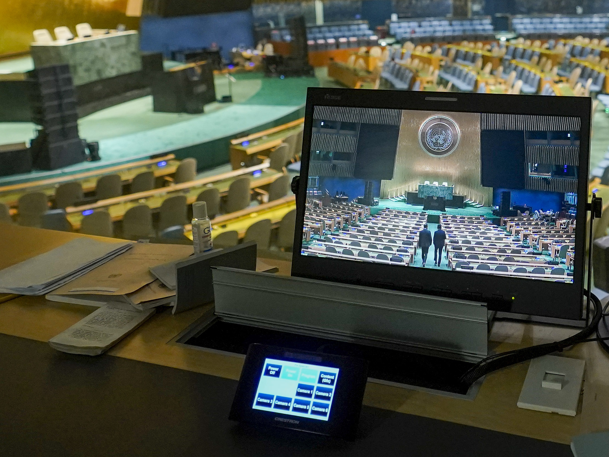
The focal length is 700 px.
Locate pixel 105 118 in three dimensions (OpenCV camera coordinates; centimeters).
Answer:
(-188, -112, 733)

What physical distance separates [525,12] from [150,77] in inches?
193

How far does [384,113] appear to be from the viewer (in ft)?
4.48

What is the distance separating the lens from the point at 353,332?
1281mm

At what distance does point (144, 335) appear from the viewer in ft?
4.75

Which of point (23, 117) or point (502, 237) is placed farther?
point (23, 117)

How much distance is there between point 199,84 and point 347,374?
272 inches

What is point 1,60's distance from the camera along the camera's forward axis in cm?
650

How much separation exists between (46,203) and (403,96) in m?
4.52

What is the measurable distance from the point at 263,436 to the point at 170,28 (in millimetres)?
6435

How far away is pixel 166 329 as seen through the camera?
1.46 metres

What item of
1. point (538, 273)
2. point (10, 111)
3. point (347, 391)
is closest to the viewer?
point (347, 391)

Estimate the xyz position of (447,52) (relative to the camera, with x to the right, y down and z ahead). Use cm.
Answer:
(188, -231, 882)

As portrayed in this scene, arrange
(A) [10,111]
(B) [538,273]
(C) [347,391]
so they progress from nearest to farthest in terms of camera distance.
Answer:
(C) [347,391] → (B) [538,273] → (A) [10,111]

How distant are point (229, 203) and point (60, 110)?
86.4 inches

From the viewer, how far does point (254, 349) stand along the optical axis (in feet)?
3.71

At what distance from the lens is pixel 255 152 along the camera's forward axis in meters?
6.99

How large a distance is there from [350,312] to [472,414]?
284mm

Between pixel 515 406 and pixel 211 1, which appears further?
pixel 211 1

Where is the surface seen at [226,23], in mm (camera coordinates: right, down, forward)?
(-706, -1975, 6769)

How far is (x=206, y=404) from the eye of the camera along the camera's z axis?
1.19m

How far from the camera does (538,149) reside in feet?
4.02
